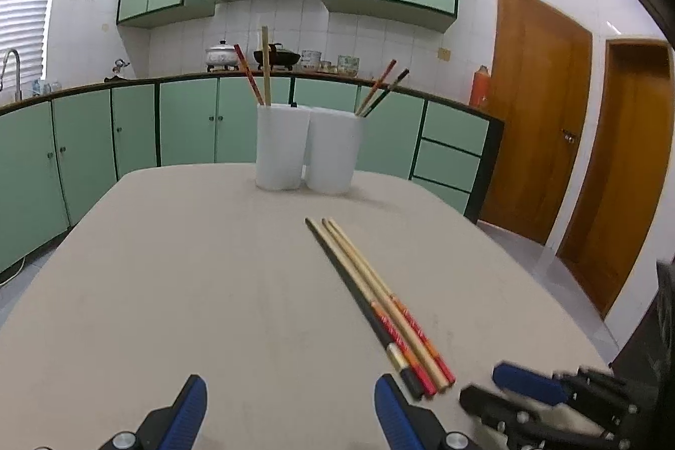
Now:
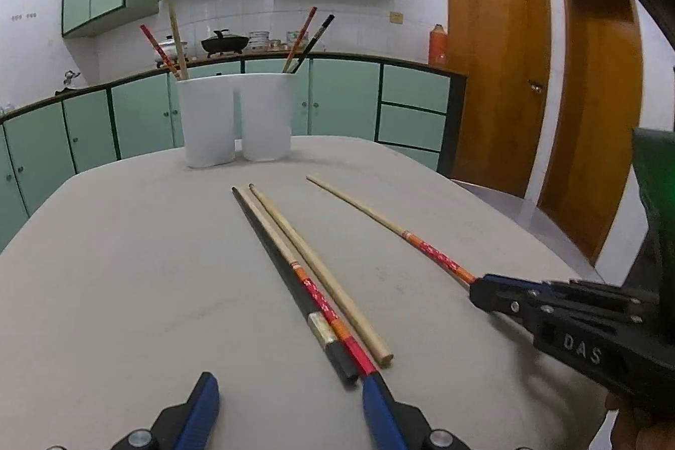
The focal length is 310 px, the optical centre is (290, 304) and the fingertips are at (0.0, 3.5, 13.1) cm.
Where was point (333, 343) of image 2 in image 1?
[407, 368]
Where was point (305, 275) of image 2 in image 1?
[382, 312]
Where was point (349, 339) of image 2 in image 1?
[417, 367]
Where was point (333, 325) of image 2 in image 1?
[405, 355]
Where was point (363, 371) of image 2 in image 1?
[428, 392]
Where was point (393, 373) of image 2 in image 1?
[444, 395]
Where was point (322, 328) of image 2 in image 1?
[397, 356]
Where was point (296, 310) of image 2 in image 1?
[375, 339]
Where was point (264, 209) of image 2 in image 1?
[339, 246]
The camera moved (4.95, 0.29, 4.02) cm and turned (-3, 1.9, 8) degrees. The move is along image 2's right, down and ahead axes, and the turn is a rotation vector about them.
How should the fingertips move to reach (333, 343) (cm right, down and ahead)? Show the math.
In image 1: (407, 368)
Lens distortion: too large to triangulate
Estimated depth ≈ 13.6 cm
Right of the camera = (x - centre x) × depth / focal length = (333 - 290) × 13.6 / 310 = 1.9 cm
Down from the camera = (y - centre y) × depth / focal length = (343 - 304) × 13.6 / 310 = 1.7 cm
From the fingertips = (right, down, depth) - fingertips = (1.9, 1.7, 13.6) - (0.0, 3.5, 13.1) = (1.9, -1.8, 0.5) cm
Would closing now pinch that exact spot? maybe
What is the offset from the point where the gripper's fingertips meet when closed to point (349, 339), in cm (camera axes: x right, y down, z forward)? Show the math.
In image 1: (417, 367)
Lens distortion: too large to triangulate
Estimated depth ≈ 13.7 cm
Right of the camera = (x - centre x) × depth / focal length = (349 - 290) × 13.7 / 310 = 2.6 cm
Down from the camera = (y - centre y) × depth / focal length = (339 - 304) × 13.7 / 310 = 1.5 cm
From the fingertips = (right, down, depth) - fingertips = (2.6, 1.5, 13.7) - (0.0, 3.5, 13.1) = (2.6, -2.0, 0.6) cm
Would closing now pinch that exact spot? maybe
